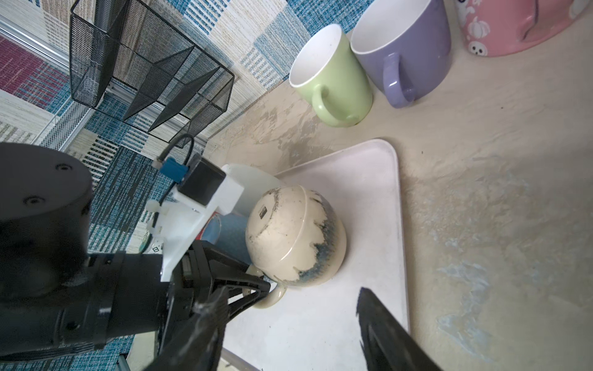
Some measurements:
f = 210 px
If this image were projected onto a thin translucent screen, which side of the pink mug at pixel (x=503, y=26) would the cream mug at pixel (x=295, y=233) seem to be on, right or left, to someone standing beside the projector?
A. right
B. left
B
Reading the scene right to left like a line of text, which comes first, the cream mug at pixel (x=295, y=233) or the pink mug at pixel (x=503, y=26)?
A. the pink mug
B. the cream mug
A
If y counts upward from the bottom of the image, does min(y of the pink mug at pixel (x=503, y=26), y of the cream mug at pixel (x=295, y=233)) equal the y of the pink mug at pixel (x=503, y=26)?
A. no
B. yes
A
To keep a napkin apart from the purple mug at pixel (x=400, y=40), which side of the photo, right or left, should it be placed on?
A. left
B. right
A
